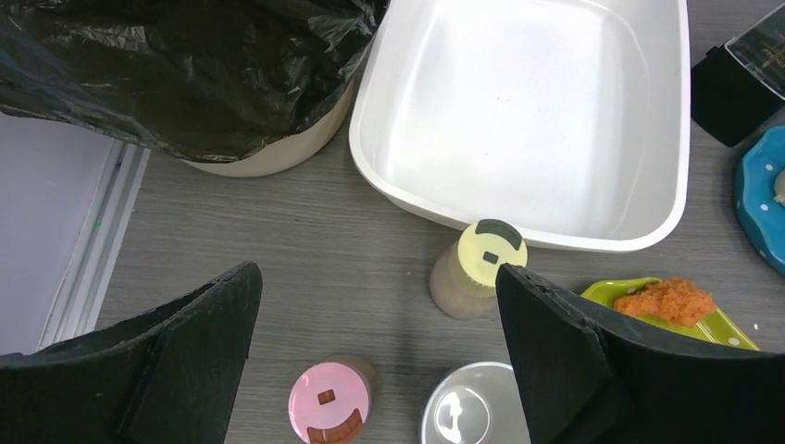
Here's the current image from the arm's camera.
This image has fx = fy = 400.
What forward advance puts the fingertips level with the orange food scrap at (671, 300)? Reply in plain English.
Answer: Roughly 7.3 centimetres ahead of the tips.
left/right distance from the fingertips to the orange food scrap at (671, 300)
Reply in plain English.
Answer: Around 22.5 centimetres right.
